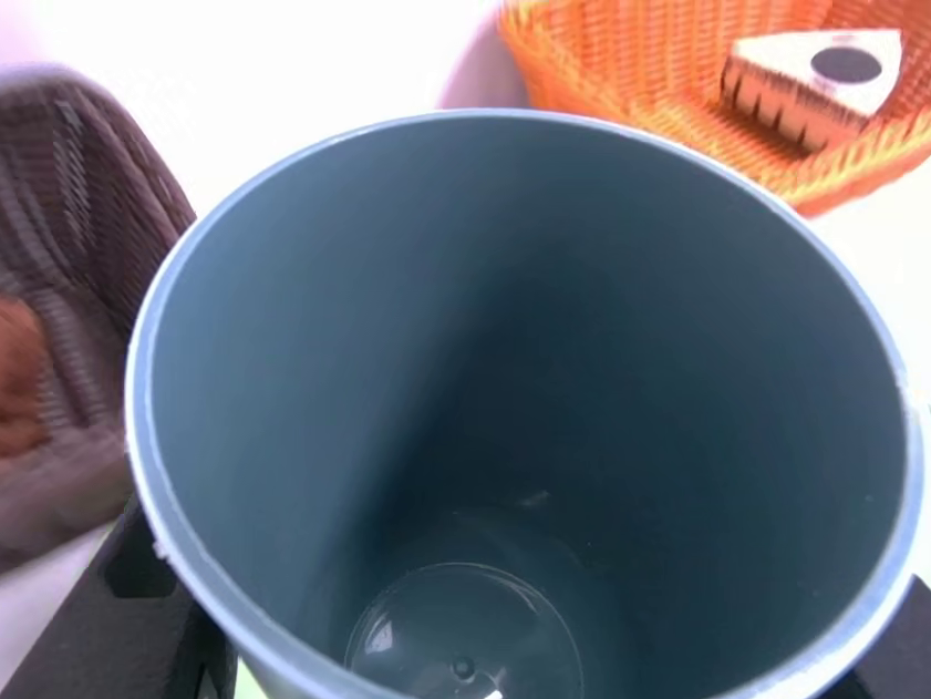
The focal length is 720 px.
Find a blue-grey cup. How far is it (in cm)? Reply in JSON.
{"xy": [519, 444], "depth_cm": 14.3}
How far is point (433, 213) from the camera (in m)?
0.103
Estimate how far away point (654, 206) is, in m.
0.094
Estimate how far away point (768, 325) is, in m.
0.089
